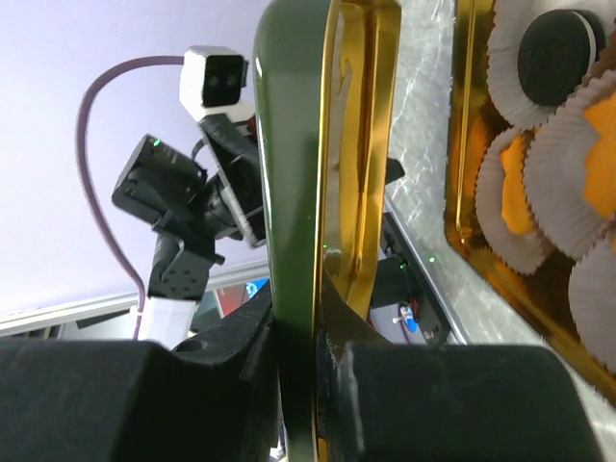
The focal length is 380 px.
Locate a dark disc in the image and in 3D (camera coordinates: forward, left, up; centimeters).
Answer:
[554,53], at (19.2, -12.3, 9.0)

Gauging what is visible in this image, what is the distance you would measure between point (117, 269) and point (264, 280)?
31.0 cm

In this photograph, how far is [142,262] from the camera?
77.9cm

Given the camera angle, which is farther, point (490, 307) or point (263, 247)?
point (263, 247)

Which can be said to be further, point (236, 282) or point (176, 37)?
point (236, 282)

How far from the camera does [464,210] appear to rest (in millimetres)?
274

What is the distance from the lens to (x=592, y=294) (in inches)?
7.20

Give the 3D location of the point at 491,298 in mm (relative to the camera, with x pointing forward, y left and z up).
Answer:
(330, -154, -61)

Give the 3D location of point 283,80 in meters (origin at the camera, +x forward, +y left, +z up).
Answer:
(0.069, 0.006, 0.027)

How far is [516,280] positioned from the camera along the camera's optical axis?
0.24 m

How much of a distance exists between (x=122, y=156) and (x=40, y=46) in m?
0.18

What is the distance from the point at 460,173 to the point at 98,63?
1.657 ft

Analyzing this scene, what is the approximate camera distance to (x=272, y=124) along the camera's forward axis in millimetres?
72

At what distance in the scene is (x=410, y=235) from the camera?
495 millimetres

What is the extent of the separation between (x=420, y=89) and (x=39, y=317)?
2.895 feet

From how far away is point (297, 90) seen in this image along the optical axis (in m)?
0.07

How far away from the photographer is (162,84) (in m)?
0.55
